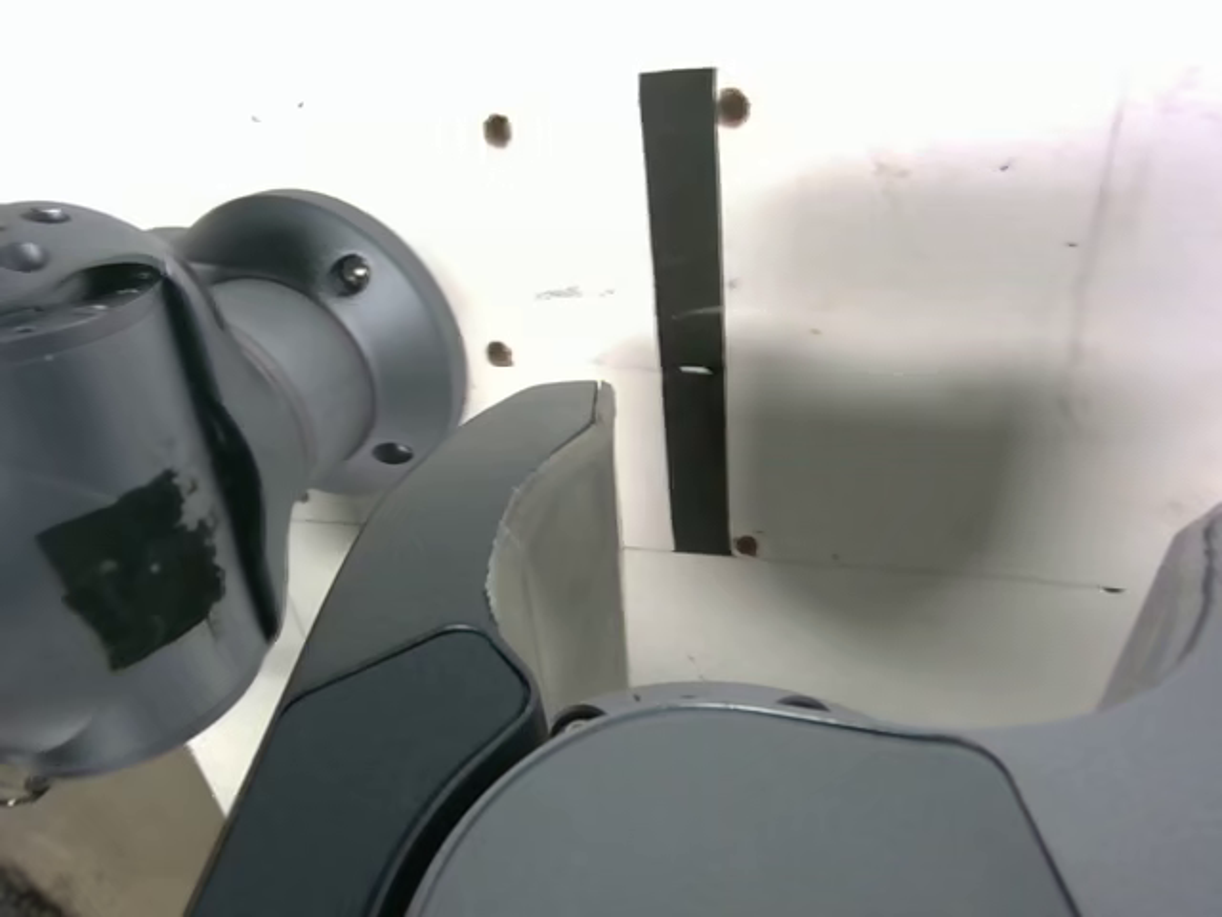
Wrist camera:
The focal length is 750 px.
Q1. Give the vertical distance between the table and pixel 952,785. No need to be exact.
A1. 169 mm

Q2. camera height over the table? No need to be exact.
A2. 208 mm

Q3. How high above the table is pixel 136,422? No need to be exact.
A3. 103 mm

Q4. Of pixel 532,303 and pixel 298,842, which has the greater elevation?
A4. pixel 298,842

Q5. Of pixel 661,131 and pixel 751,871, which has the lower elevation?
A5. pixel 661,131

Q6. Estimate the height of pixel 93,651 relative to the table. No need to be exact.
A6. 126 mm

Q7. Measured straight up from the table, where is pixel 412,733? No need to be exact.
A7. 170 mm

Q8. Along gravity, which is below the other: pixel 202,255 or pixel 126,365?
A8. pixel 202,255

